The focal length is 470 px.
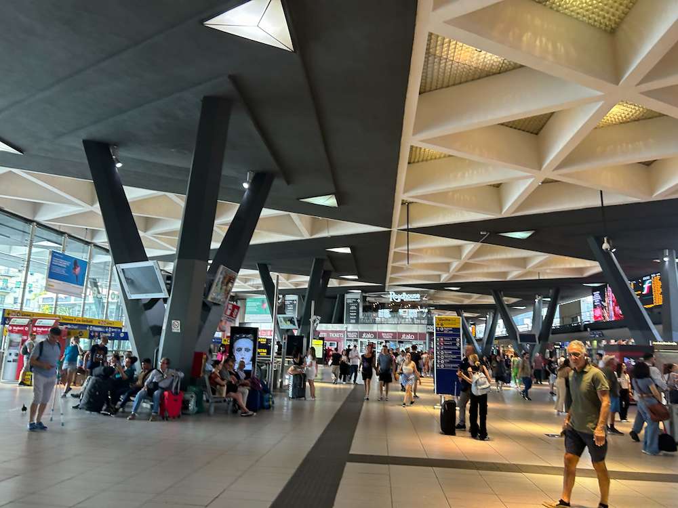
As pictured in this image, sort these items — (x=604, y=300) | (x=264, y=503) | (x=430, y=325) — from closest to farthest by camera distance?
(x=264, y=503)
(x=604, y=300)
(x=430, y=325)

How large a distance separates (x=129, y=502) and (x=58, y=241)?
2266 centimetres

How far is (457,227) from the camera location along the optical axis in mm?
17672

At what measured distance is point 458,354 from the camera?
13.2 metres

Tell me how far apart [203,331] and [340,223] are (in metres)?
9.49

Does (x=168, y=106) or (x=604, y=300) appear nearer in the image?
(x=168, y=106)

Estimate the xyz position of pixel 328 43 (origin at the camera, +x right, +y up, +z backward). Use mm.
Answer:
(-155, 3107, -6973)

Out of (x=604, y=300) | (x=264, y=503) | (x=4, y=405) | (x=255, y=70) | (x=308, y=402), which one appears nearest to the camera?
(x=264, y=503)

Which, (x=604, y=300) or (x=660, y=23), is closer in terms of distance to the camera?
(x=660, y=23)

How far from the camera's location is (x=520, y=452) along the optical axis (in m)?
7.42

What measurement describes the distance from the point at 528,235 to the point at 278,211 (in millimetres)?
9489

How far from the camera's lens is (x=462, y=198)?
14.9 meters

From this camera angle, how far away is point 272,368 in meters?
15.5

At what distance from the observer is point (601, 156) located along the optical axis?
10.7 metres

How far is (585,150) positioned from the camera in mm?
10984

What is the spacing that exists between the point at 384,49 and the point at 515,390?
61.4ft

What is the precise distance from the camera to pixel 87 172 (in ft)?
43.6

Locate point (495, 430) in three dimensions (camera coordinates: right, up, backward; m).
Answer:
(3.18, -3.58, -9.60)

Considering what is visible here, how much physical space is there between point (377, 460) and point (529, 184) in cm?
914

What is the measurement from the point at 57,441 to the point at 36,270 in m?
17.7

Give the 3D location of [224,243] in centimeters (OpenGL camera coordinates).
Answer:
(-275, 25, -1140)

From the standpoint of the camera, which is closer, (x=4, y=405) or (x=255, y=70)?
(x=255, y=70)

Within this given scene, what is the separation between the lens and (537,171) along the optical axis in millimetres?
11484
